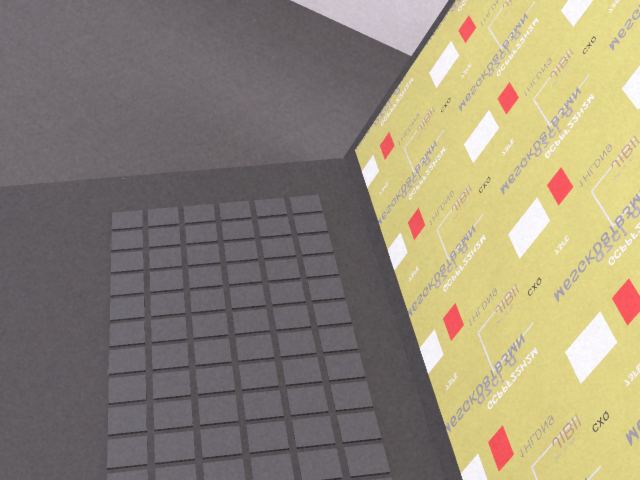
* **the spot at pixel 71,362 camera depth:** 0.507 m
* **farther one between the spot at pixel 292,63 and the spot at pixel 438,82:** the spot at pixel 292,63
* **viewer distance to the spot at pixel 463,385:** 0.458 m
